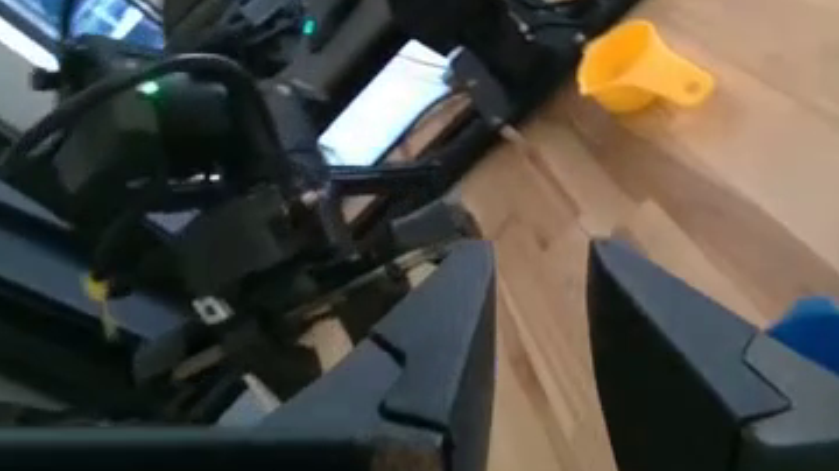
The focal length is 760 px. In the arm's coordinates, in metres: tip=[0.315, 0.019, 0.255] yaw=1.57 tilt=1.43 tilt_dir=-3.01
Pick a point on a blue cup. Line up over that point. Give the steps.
Blue cup: pixel (830, 336)
Going straight down, the gripper lands: below the image
Offset right in the image ≈ -0.013 m
Offset up in the image ≈ 0.153 m
Image right, in the arm's axes = (cos(yaw), sin(yaw)) = (cos(1.57), sin(1.57)) = (0.001, 1.000)
Image up, in the arm's axes = (-sin(yaw), cos(yaw)) = (-1.000, 0.001)
Move = offset right × image right + offset up × image up = -0.013 × (0.001, 1.000) + 0.153 × (-1.000, 0.001) = (-0.153, -0.013) m
Target = tip + move = (0.315, 0.019) + (-0.153, -0.013) = (0.162, 0.006) m
Distance to move = √((-0.153)² + (-0.013)²) = 0.154 m
Already lined up (within 0.02 m)? 0.154 ≥ 0.02, so no
